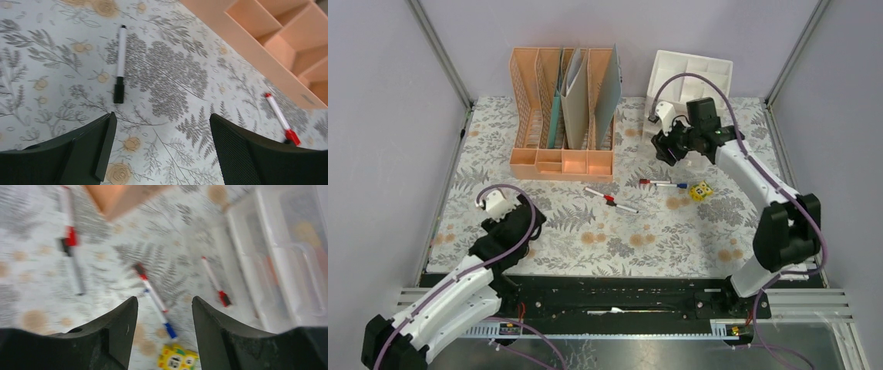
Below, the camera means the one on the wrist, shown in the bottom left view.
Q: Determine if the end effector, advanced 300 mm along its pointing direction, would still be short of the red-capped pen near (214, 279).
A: no
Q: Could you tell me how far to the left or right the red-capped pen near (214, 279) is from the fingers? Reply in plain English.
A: The left-right offset of the red-capped pen near (214, 279) with respect to the end effector is 92 mm to the right.
